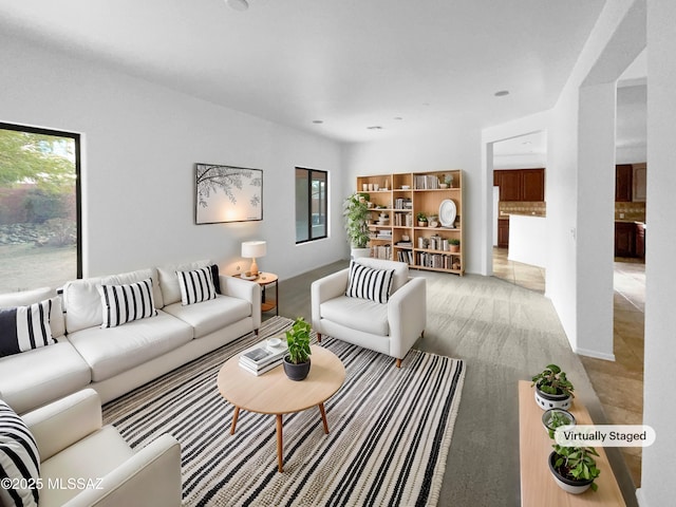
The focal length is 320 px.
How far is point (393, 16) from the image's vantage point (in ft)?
7.77

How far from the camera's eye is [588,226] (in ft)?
9.75

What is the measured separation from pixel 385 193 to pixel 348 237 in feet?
4.35

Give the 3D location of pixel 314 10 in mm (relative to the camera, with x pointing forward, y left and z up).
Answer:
(2285, 169, 1730)

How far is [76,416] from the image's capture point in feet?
4.87

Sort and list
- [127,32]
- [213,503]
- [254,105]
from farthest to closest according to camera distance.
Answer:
[254,105], [127,32], [213,503]

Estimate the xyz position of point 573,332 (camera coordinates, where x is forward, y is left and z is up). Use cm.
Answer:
(318, -233, -78)

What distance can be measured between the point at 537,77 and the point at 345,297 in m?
3.17

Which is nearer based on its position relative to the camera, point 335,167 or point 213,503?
point 213,503

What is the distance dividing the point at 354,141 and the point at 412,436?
615cm

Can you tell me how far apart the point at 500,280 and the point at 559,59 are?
11.9ft

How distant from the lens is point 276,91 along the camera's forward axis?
152 inches

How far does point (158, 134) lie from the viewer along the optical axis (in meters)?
3.64

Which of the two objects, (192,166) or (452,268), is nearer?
(192,166)

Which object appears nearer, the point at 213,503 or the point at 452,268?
the point at 213,503

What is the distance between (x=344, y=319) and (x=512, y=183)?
877 cm

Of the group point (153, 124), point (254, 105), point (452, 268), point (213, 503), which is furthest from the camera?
point (452, 268)

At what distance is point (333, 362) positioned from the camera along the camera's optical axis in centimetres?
229

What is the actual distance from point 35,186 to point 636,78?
5.84 meters

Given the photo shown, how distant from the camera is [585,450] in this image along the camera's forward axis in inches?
52.5

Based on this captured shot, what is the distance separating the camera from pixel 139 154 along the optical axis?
3.47m

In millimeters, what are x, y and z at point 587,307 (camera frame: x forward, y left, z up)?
(3002, -2332, -508)

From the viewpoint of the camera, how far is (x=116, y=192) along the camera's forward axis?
329 centimetres
